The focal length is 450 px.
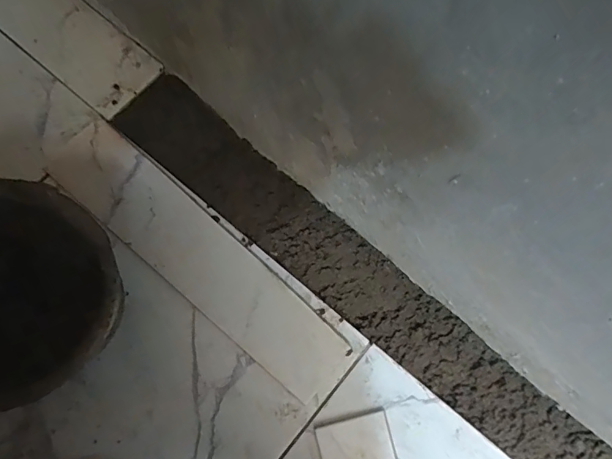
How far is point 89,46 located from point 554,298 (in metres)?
0.747

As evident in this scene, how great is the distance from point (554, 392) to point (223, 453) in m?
0.393

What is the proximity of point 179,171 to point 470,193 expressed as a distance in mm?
470

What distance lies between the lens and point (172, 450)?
0.534m

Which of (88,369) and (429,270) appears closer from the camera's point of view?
(429,270)

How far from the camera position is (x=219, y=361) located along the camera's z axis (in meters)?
0.574

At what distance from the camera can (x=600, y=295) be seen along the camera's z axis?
1.003 ft

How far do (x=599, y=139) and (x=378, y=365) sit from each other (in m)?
0.420

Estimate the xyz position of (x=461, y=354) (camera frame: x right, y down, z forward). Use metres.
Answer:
(0.202, 0.161, 0.577)

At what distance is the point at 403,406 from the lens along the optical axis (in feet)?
1.813

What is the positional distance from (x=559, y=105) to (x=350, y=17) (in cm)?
13.2

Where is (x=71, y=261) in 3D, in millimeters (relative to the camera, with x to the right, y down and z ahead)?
(-247, 34, 471)

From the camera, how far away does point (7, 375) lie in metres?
0.426

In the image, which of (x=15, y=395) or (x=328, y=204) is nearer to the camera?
(x=15, y=395)

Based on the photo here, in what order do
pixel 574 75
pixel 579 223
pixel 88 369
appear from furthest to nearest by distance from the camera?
pixel 88 369 > pixel 579 223 > pixel 574 75

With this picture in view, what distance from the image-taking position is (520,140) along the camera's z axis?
253 mm

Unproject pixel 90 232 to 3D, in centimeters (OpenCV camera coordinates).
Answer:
(-22.8, 0.3, 47.0)

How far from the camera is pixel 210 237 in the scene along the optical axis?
0.617 metres

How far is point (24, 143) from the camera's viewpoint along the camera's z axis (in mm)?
675

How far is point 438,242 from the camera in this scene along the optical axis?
42.9 centimetres

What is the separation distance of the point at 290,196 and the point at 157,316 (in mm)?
242

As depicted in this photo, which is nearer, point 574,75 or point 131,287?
point 574,75

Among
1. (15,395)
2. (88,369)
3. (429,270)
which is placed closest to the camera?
(15,395)
